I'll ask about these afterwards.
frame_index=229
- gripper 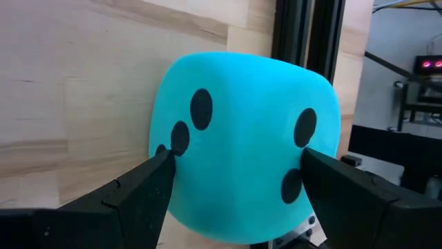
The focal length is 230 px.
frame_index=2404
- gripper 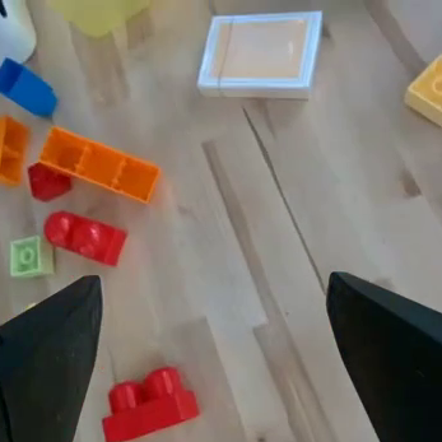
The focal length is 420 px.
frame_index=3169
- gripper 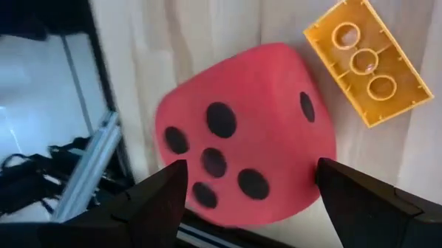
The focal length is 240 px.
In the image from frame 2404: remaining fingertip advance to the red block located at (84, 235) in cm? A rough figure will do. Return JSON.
{"estimate_cm": 21}

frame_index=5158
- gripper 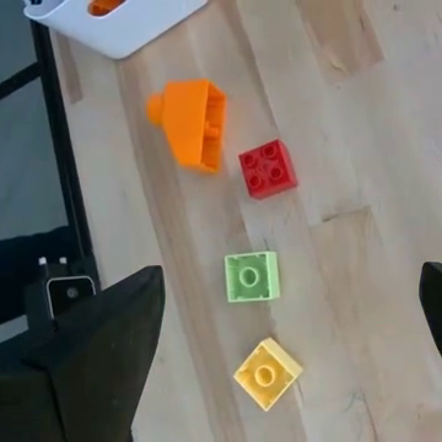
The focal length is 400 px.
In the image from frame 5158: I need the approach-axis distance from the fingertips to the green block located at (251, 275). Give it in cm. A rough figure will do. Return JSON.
{"estimate_cm": 15}

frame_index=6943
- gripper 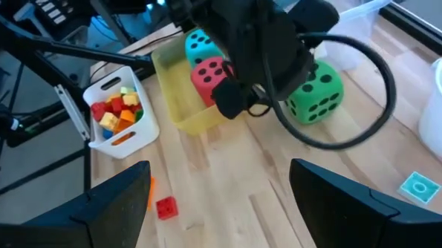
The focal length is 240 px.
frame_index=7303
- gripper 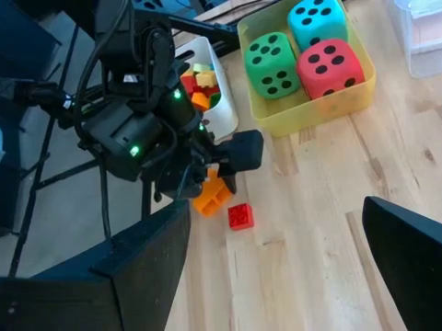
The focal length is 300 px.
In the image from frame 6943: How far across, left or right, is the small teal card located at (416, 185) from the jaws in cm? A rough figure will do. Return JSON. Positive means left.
{"left_cm": -28}

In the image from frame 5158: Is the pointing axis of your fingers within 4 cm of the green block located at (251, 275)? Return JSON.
{"estimate": false}

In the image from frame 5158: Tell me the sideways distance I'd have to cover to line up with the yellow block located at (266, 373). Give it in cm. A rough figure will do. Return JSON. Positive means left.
{"left_cm": 1}

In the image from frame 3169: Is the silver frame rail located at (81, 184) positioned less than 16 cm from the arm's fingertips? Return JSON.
{"estimate": false}

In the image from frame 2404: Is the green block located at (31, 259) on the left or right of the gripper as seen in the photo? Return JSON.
{"estimate": "left"}

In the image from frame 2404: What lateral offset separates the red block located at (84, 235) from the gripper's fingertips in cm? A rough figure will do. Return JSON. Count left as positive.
{"left_cm": 9}

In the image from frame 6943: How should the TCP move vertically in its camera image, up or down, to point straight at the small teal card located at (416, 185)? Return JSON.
{"estimate": "down"}

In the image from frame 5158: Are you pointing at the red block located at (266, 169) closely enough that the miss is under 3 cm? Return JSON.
{"estimate": true}

